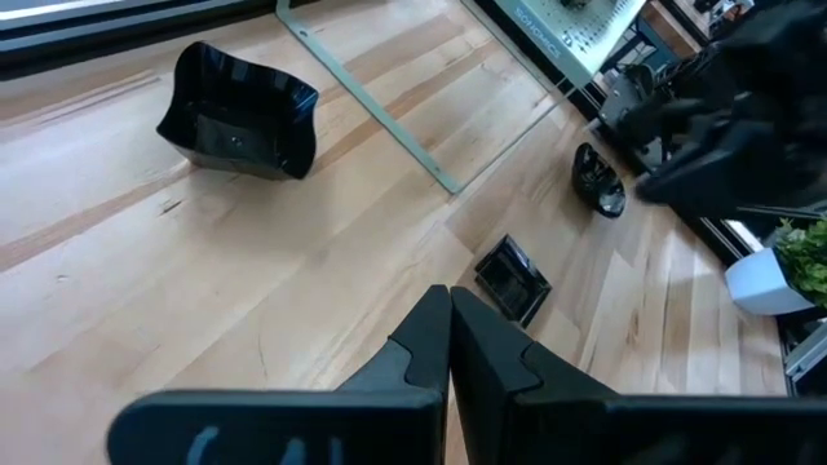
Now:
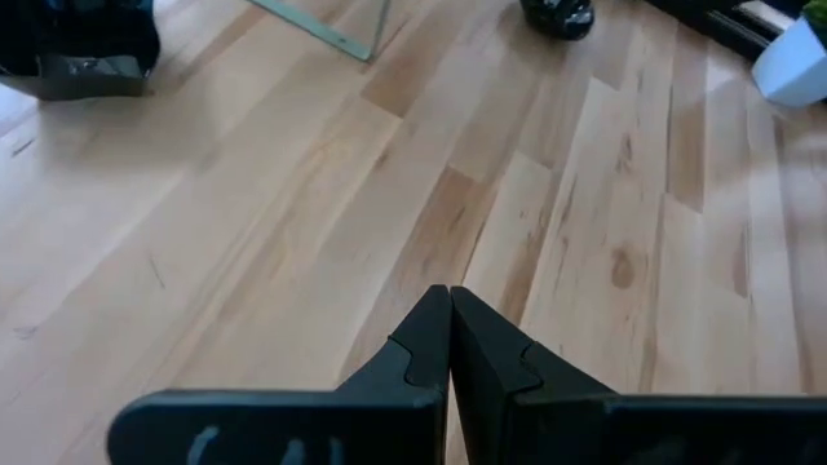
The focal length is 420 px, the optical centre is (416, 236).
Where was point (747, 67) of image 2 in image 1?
[722, 270]
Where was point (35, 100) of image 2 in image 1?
[187, 161]
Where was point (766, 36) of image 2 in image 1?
[740, 251]
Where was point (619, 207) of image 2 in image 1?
[625, 377]
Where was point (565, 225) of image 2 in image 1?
hidden
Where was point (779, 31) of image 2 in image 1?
[750, 250]
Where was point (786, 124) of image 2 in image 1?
[746, 326]
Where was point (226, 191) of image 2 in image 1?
[331, 291]
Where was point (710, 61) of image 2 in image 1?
[696, 256]
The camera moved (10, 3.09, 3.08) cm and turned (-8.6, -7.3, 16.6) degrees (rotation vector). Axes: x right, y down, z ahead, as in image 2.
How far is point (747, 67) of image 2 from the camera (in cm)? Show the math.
In image 1: (722, 270)
Lens distortion: small
With the camera's turn undone = (722, 270) rotated by (8.6, 7.3, -16.6) degrees = (805, 99)
Shift in x = 805 - 747 = 58 px
Pixels from centre = 805 - 416 = 389 px
Depth = (focal length * move right - pixels from centre * move ahead) / shift = (420 * 10 - 389 * 3.08) / 58 = (4200 - 1198.12) / 58 = 3001.88 / 58 = 51.8 cm
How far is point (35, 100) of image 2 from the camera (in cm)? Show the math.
In image 1: (187, 161)
Lens distortion: small
With the camera's turn undone = (187, 161) rotated by (8.6, 7.3, -16.6) degrees = (227, 161)
Shift in x = 227 - 35 = 192 px
Pixels from centre = 227 - 416 = -189 px
Depth = (focal length * move right - pixels from centre * move ahead) / shift = (420 * 10 - (-189) * 3.08) / 192 = (4200 - (-582.12)) / 192 = 4782.12 / 192 = 24.9 cm
